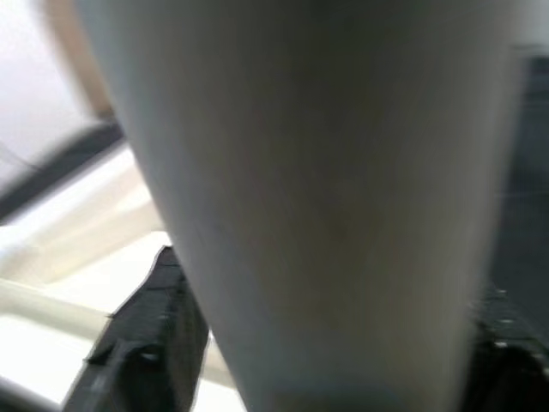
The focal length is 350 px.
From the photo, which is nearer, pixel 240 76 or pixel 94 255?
pixel 240 76

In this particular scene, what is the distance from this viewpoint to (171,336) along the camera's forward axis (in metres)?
0.06

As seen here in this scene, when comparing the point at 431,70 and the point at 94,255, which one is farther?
the point at 94,255

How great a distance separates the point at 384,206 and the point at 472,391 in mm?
43

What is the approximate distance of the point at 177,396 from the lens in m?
0.07

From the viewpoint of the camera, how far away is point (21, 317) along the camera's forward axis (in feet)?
0.89

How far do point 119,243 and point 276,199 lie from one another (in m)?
0.33

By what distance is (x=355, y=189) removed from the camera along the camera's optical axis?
0.161 feet

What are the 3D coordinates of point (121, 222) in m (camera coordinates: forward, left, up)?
(0.371, 0.162, -0.020)

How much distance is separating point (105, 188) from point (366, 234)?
38.3 cm

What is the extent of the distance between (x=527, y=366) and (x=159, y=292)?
0.216 ft

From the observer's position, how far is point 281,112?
47 millimetres

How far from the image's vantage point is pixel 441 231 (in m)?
0.05

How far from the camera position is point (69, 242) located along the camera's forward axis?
33.2 centimetres

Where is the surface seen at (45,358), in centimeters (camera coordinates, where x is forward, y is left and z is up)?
(25.0, 16.3, -11.0)

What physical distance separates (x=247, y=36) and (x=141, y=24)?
0.02 metres

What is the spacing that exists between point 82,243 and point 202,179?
0.34 meters

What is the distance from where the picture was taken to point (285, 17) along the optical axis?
43 mm

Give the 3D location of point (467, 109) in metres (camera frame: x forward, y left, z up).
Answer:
(0.049, -0.027, 0.013)

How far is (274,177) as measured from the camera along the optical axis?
0.05m
